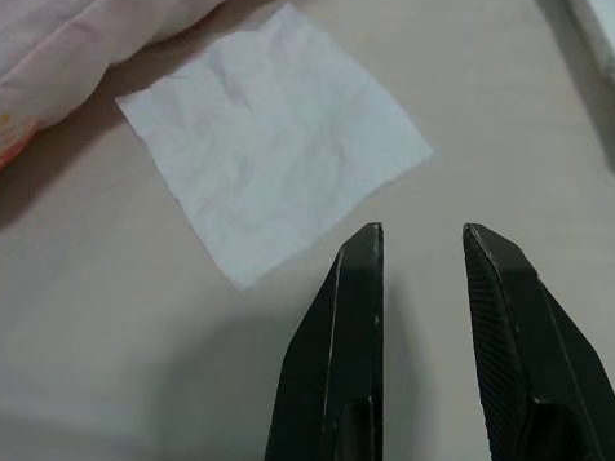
Ignore everything else; how wide is the white paper sheet at (271, 132)? (in cm) Reply in plain English. 9.9 centimeters or so.
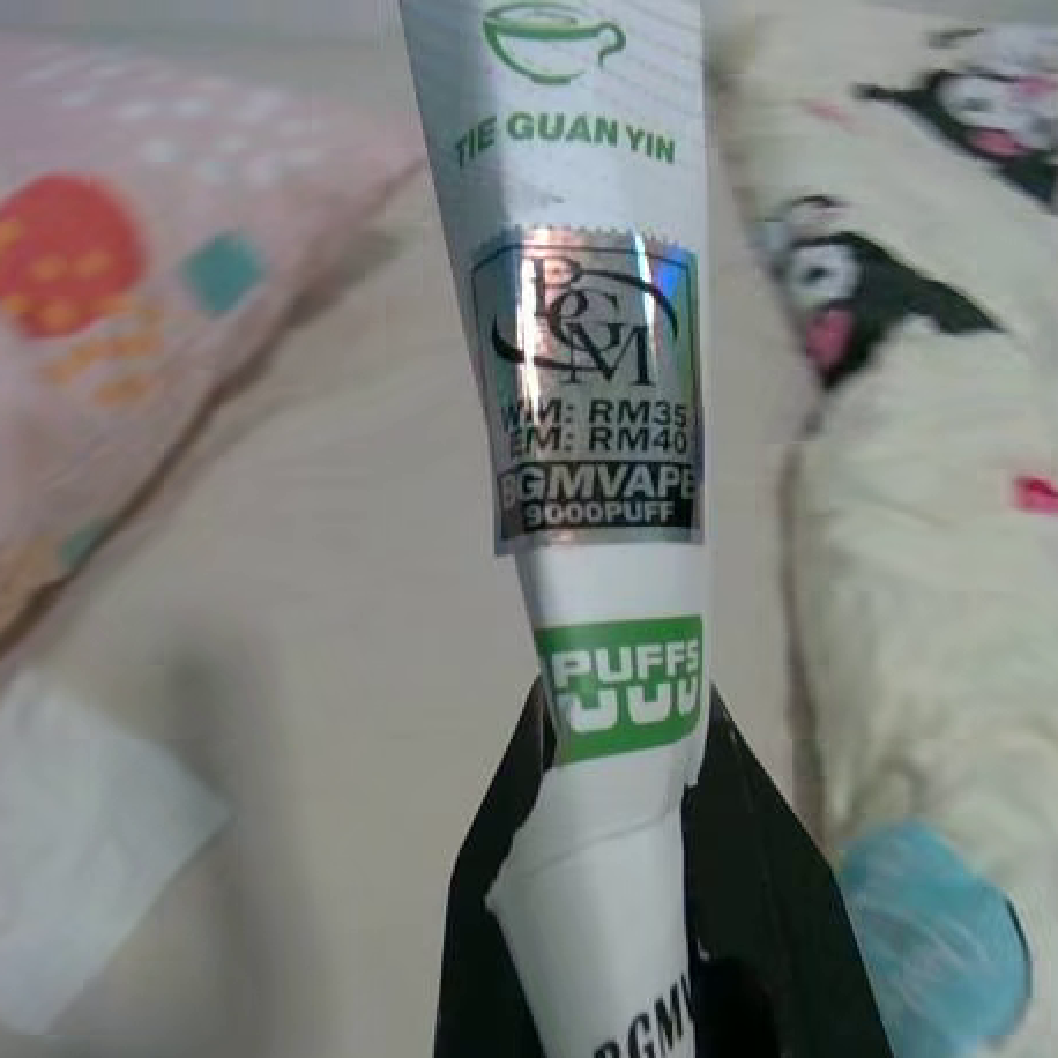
Ignore everything else; how wide is the shiny holographic sticker? (in cm) Reply in plain English. 1.8 centimeters or so.
